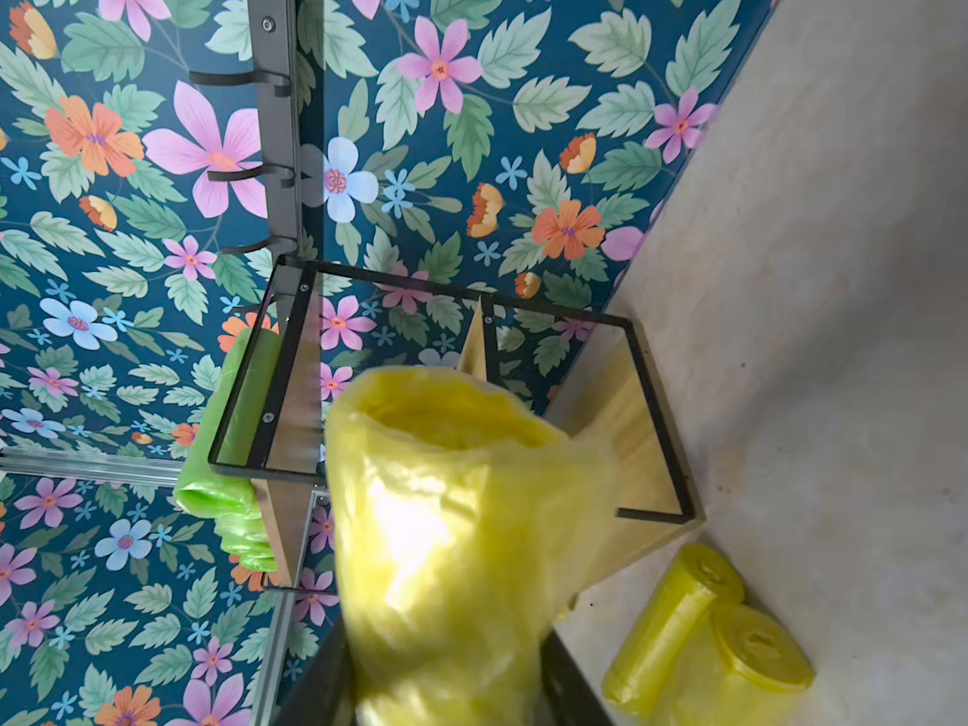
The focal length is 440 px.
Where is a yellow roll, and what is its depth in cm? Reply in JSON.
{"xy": [700, 581], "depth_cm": 29.5}
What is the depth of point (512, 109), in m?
0.44
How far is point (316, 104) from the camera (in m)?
0.43
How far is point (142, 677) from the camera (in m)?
0.68
